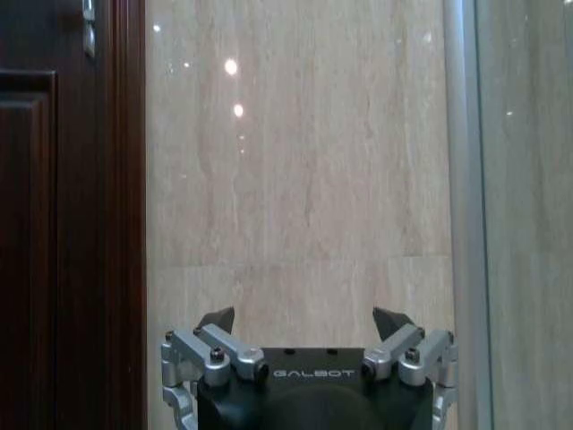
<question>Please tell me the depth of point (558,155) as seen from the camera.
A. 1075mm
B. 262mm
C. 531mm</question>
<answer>C</answer>
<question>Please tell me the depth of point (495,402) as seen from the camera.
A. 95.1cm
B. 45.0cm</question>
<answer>B</answer>
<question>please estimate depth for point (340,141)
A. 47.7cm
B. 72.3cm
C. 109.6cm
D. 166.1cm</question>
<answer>A</answer>
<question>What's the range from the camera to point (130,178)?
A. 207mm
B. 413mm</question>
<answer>B</answer>
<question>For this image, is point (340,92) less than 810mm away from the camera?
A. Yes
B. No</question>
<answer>A</answer>
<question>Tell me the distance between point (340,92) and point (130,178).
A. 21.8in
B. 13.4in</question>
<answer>B</answer>
